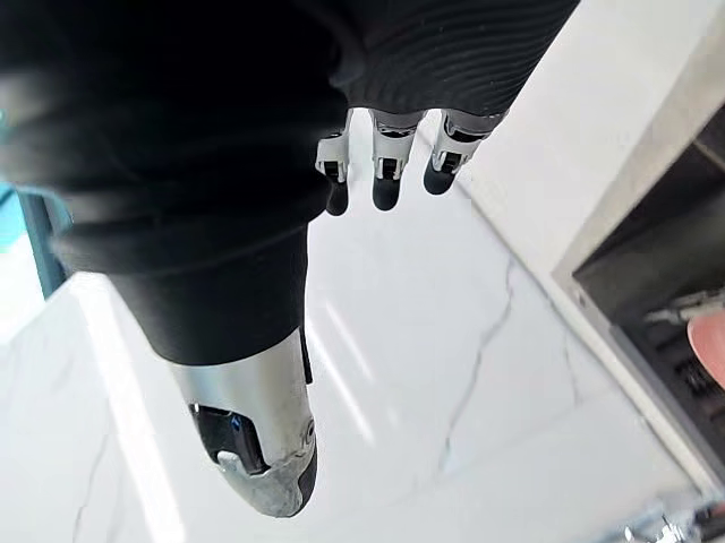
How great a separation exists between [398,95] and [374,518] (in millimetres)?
648

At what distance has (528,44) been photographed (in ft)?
0.239

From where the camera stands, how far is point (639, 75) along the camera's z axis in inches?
6.12

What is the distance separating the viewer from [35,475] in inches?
24.62

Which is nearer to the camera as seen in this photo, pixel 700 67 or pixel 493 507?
pixel 700 67

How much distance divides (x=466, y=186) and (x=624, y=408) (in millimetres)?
409

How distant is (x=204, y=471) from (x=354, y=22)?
635 mm

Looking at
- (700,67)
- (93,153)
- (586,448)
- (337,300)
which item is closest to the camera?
(93,153)

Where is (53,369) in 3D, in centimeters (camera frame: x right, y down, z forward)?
(-60.5, 16.9, 68.2)

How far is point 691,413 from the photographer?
0.344m

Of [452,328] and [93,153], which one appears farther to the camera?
[452,328]

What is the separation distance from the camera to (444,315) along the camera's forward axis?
606 mm

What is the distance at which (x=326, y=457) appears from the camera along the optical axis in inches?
24.27

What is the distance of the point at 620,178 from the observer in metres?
0.225

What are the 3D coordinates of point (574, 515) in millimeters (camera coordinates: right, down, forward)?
(316, 330, 486)

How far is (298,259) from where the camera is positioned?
64 millimetres

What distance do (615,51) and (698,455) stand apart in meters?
0.437

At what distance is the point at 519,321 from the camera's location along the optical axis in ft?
1.855

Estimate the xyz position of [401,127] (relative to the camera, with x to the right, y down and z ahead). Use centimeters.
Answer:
(1.8, -6.0, 12.9)

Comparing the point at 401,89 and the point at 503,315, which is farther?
the point at 503,315

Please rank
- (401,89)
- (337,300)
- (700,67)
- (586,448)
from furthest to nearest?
(337,300) > (586,448) > (700,67) > (401,89)

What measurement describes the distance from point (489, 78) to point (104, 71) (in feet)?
0.267

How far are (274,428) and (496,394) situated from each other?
22.06 inches
